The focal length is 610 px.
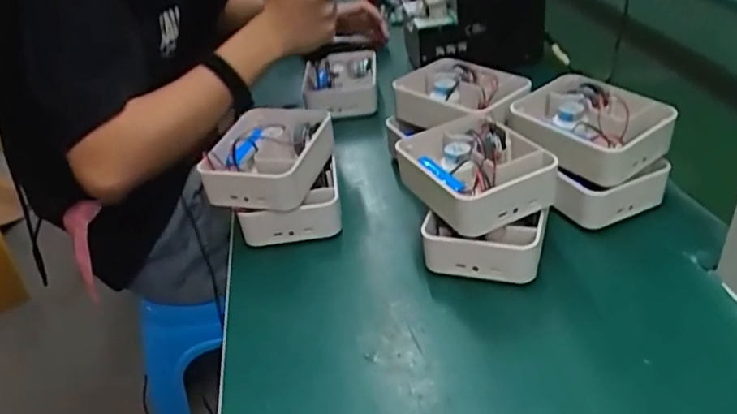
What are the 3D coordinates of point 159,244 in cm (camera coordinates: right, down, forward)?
(-30.2, 5.5, 88.3)

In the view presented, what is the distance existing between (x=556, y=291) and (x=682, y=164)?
52.5cm

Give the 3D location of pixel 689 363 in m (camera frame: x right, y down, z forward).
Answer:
(0.229, 0.112, 0.436)

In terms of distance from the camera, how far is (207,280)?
94.4 centimetres

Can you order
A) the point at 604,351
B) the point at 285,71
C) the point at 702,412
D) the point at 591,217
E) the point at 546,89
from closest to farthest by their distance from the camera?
1. the point at 702,412
2. the point at 604,351
3. the point at 591,217
4. the point at 546,89
5. the point at 285,71

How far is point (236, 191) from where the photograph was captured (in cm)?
57.0

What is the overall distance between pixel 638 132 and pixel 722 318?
175 millimetres

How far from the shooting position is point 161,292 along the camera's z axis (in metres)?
0.936

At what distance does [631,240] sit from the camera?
556mm

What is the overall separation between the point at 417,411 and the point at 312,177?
25.7 cm

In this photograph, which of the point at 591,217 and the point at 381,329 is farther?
the point at 591,217

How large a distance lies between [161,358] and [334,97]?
1.755ft

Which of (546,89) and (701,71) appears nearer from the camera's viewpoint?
(546,89)

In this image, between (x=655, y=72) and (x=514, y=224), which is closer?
(x=514, y=224)

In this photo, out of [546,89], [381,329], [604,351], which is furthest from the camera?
[546,89]

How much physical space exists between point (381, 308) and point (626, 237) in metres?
0.235

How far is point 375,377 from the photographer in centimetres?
46.4

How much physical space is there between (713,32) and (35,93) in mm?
873

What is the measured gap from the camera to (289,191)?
1.825ft

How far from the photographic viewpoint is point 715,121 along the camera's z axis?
868 millimetres

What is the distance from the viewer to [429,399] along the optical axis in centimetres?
43.2

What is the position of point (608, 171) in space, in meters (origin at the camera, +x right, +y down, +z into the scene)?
(0.211, -0.031, 0.537)

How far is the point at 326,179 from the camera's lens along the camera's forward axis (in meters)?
0.642
